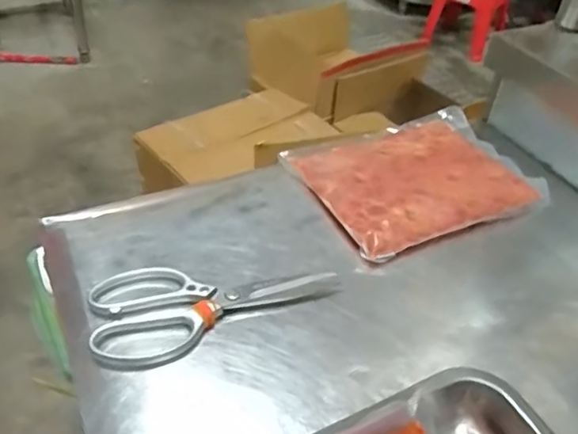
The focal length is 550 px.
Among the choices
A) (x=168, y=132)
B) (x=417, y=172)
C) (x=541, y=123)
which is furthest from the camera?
(x=168, y=132)

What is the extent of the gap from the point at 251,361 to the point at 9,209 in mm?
1441

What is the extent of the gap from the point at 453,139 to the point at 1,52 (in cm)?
227.4

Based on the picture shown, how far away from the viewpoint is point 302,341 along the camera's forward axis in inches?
19.46

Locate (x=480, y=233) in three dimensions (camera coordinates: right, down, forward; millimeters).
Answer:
(210, 18, 609)

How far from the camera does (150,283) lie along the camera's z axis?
51.4 centimetres

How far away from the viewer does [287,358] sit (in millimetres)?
479

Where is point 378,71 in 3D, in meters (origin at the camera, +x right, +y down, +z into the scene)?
(0.272, -0.444, 1.696)

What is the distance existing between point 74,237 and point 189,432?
265 mm

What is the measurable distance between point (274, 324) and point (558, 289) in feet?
0.938

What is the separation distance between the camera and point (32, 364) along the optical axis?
1231 mm

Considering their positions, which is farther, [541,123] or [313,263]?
[541,123]

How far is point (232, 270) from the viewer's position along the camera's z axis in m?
0.551

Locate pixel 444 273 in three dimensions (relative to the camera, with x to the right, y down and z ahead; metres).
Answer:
(0.159, 0.058, 0.567)

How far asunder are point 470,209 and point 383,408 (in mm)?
299

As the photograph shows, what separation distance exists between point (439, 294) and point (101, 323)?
31.7 centimetres

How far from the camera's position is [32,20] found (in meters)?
2.547

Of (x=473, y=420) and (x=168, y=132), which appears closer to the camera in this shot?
(x=473, y=420)

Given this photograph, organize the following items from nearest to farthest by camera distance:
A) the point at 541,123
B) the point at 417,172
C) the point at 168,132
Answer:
the point at 417,172 < the point at 541,123 < the point at 168,132

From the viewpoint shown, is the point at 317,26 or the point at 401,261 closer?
the point at 401,261

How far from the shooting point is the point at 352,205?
1.968 feet

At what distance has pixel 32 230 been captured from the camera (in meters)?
1.511

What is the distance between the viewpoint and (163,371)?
0.459 meters
